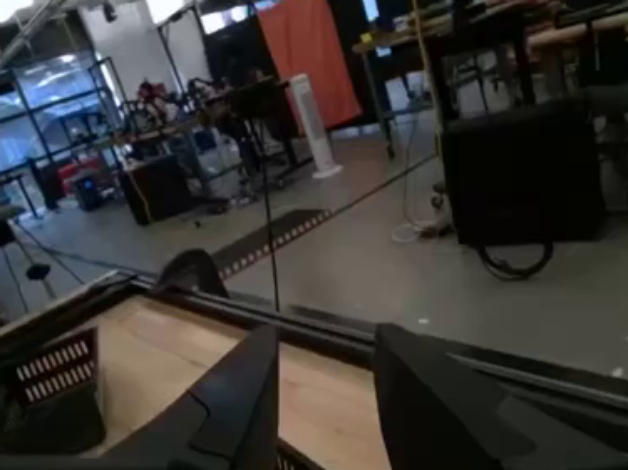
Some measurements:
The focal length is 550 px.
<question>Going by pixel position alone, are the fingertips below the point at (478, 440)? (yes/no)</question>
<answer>no</answer>
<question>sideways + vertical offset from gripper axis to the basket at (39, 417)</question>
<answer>left by 20.3 cm and down by 22.1 cm</answer>
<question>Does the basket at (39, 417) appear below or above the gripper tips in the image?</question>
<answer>below</answer>
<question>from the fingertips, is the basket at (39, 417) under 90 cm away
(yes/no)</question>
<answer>yes</answer>
